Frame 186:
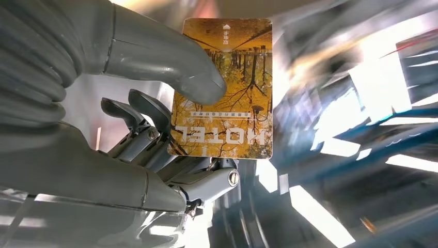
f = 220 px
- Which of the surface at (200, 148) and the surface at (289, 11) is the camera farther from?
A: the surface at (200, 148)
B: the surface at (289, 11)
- B
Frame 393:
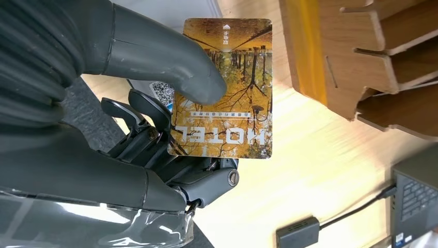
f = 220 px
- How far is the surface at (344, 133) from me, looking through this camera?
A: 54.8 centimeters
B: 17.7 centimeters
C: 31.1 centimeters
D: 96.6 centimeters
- C
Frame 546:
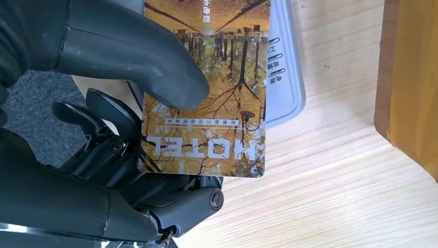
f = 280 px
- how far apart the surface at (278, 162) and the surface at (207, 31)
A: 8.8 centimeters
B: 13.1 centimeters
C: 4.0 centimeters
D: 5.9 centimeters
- B
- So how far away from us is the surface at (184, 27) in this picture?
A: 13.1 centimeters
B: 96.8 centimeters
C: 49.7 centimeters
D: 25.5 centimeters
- A
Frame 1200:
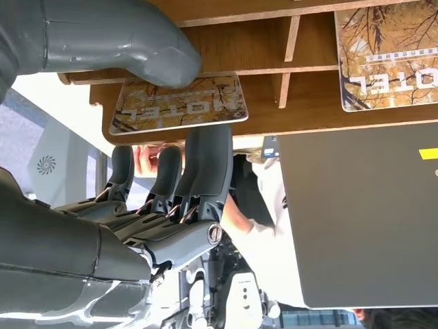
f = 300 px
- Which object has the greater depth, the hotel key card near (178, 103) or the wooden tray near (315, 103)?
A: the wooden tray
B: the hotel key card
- A
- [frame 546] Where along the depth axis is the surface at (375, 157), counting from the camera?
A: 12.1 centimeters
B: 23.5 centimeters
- B
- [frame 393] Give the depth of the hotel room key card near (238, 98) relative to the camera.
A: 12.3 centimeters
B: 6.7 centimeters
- A
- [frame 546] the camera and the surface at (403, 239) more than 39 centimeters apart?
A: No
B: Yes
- A
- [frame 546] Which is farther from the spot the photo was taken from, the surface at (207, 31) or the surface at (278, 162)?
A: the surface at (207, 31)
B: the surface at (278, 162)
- B
